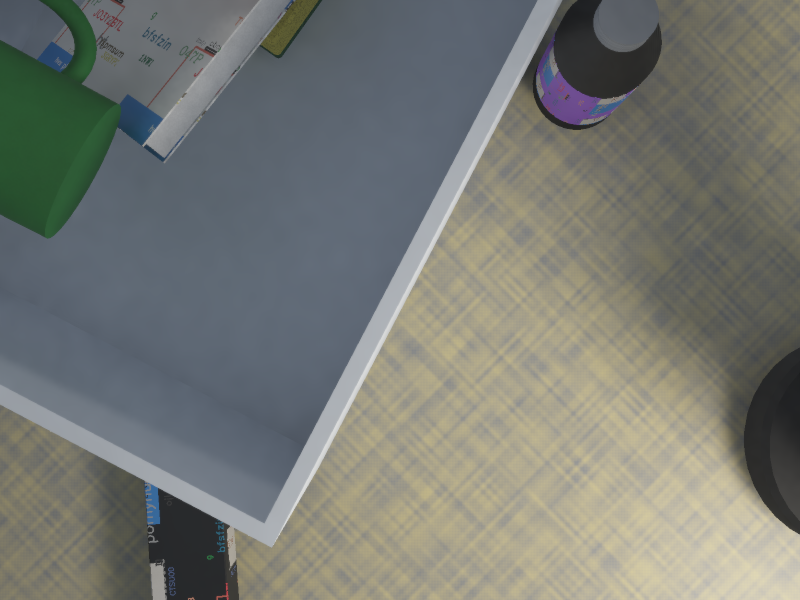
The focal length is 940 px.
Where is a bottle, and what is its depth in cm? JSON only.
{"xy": [596, 60], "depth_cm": 48.9}
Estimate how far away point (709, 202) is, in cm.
60.0
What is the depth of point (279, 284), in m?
0.596
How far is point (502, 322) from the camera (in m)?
0.598
